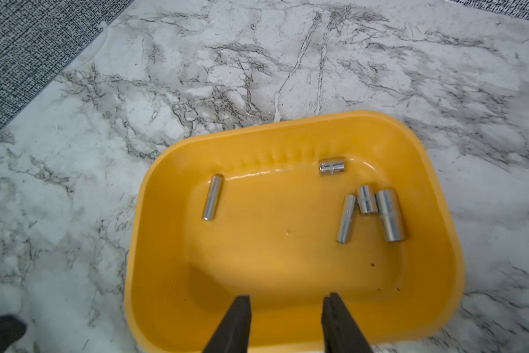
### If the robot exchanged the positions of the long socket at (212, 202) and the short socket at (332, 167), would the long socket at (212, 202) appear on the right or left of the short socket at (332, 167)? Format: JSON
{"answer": "right"}

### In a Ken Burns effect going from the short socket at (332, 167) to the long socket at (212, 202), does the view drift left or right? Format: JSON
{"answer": "left"}

